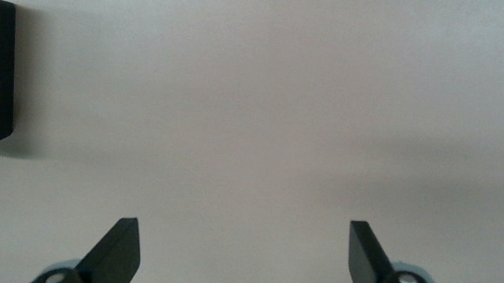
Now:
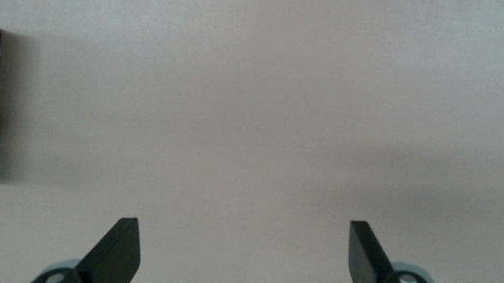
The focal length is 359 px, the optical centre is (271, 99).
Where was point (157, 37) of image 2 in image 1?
[171, 13]
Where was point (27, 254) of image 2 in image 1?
[48, 230]
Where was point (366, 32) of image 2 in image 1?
[386, 6]
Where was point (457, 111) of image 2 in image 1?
[481, 88]
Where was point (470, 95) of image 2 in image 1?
[495, 72]
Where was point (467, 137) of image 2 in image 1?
[491, 116]
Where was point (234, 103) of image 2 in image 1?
[249, 81]
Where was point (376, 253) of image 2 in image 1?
on the gripper
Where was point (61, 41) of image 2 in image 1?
[75, 19]
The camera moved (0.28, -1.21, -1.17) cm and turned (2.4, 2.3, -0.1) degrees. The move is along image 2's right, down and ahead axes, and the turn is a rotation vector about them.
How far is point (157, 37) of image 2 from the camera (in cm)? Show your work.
Same point in image 1: (171, 13)
Lens distortion: small
Without the rotation = (171, 13) rotated by (-2.4, -2.3, 0.1) degrees = (156, 28)
Shift in y = 28 - 37 = -9 px, too small to triangulate
Estimated depth ~ 57.4 cm
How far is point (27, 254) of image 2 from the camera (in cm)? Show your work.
Same point in image 1: (48, 230)
Lens distortion: small
Without the rotation = (48, 230) rotated by (-2.4, -2.3, 0.1) degrees = (23, 251)
Shift in x = 23 - 27 = -4 px, too small to triangulate
Estimated depth ~ 61.2 cm
